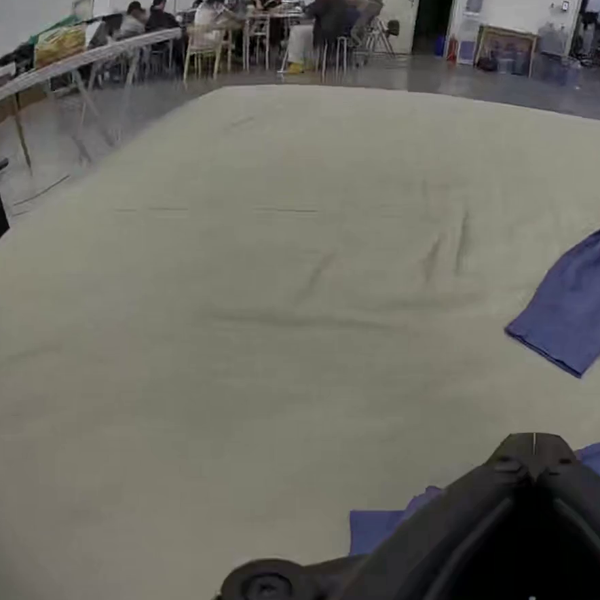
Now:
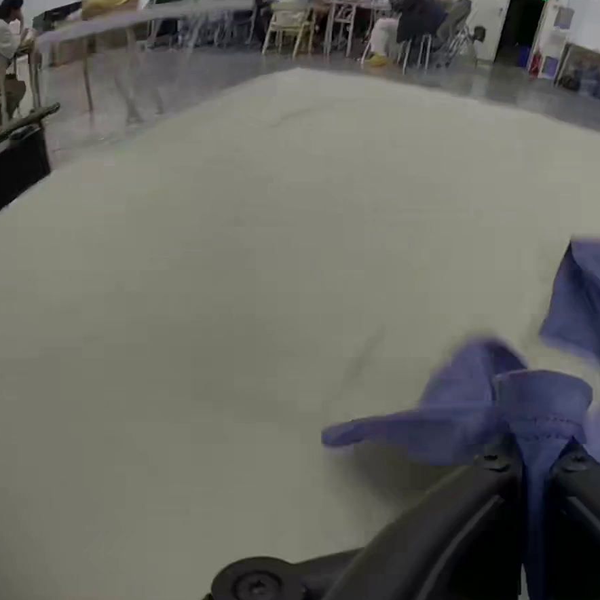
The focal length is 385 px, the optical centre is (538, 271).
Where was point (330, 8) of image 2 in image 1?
[244, 24]
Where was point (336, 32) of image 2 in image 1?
[252, 47]
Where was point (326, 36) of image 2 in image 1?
[243, 52]
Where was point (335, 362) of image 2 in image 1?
[299, 277]
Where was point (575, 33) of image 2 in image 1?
[487, 15]
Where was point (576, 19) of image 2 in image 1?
[487, 0]
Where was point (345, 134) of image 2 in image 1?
[281, 134]
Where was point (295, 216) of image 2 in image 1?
[254, 197]
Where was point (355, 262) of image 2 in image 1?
[305, 218]
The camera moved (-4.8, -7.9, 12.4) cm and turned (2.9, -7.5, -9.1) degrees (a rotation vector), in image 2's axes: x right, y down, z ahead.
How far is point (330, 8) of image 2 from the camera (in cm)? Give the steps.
Same point in image 1: (244, 24)
Lens distortion: too large to triangulate
Depth by eye ≈ 382.3 cm
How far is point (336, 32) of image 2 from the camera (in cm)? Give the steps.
Same point in image 1: (252, 47)
Lens distortion: too large to triangulate
Depth by eye ≈ 420.3 cm
